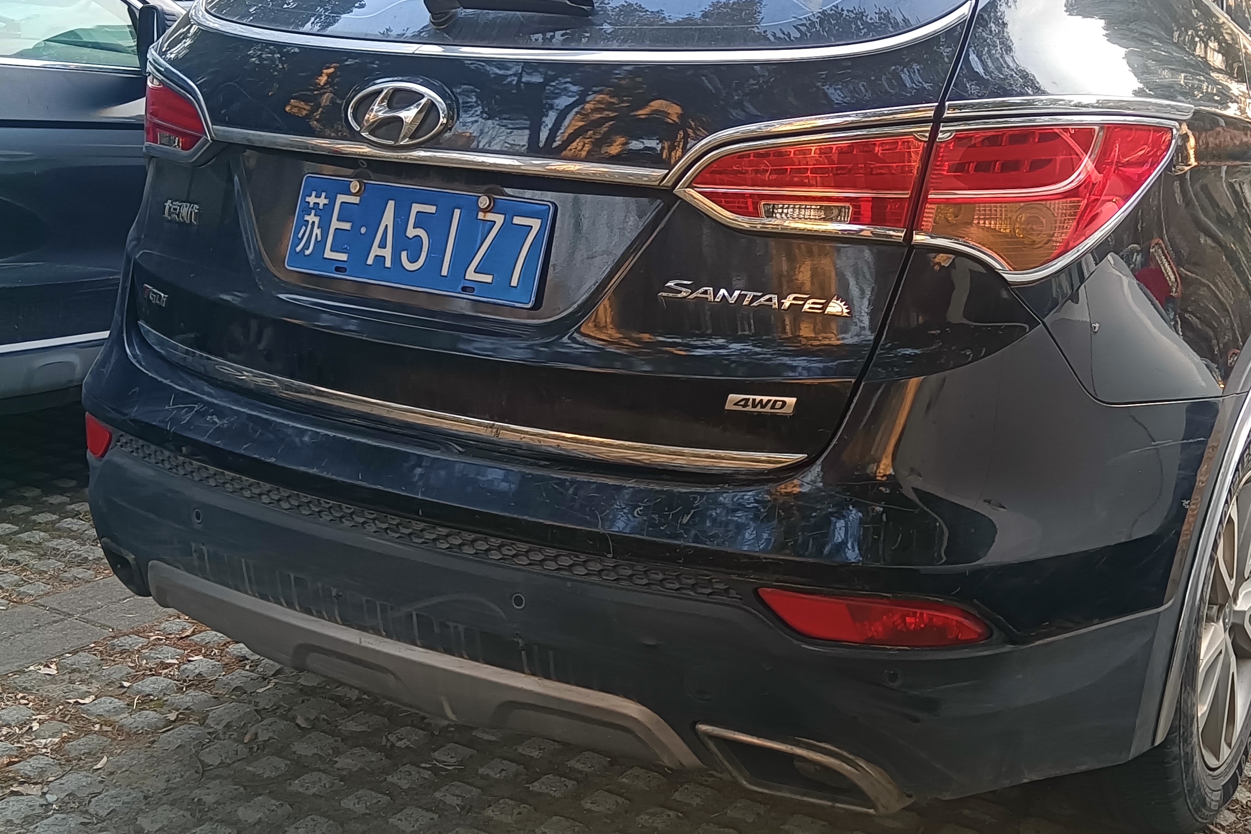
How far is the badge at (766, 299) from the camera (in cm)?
177.7
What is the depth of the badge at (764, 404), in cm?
176.8
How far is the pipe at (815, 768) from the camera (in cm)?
182.9
